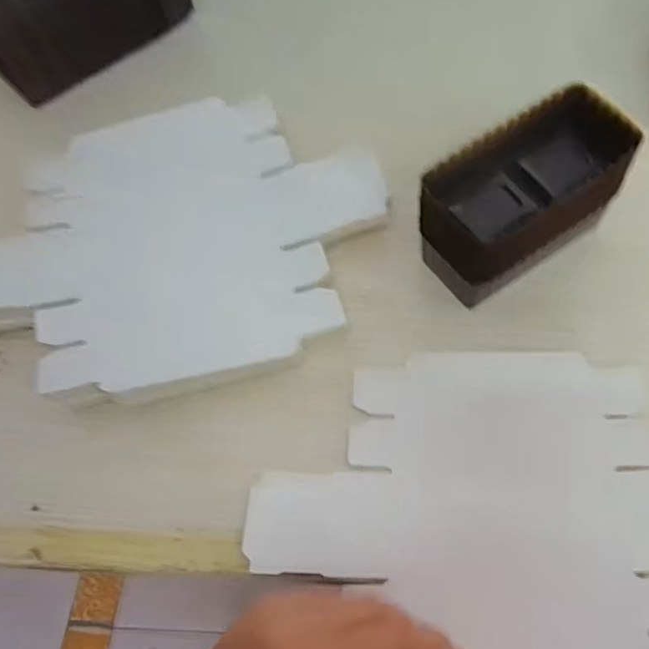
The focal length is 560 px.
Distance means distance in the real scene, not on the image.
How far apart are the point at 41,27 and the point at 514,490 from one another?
407 millimetres

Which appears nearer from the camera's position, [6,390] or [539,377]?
[539,377]

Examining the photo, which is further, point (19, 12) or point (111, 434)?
point (19, 12)

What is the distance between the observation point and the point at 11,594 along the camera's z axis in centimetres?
106.7

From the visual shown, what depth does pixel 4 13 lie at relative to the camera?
0.409 meters

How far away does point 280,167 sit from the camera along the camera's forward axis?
38.1 cm

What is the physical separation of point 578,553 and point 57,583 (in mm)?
1144

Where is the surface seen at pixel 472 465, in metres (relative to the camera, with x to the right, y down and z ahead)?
(0.081, 0.078, 0.284)

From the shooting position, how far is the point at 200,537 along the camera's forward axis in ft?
0.903

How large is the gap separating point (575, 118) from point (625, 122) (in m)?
0.027

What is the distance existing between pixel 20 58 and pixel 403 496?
0.363 m

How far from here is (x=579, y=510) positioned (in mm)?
267

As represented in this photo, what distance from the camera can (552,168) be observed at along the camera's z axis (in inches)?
12.24

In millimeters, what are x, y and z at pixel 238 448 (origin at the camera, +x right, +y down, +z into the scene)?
(-43, 69, 297)

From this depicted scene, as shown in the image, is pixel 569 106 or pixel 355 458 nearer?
pixel 355 458

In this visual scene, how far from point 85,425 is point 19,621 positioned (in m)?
1.016

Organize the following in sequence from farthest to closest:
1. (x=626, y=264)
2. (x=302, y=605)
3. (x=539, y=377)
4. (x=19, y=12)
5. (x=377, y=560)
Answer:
(x=19, y=12) → (x=626, y=264) → (x=539, y=377) → (x=377, y=560) → (x=302, y=605)

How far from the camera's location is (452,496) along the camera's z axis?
0.922ft

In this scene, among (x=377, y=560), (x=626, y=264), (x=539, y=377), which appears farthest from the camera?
(x=626, y=264)

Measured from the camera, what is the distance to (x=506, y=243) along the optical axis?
0.987 feet

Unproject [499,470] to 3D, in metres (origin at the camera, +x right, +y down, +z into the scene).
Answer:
(0.096, 0.080, 0.282)

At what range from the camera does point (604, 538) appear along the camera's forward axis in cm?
25.9

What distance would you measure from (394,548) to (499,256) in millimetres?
166
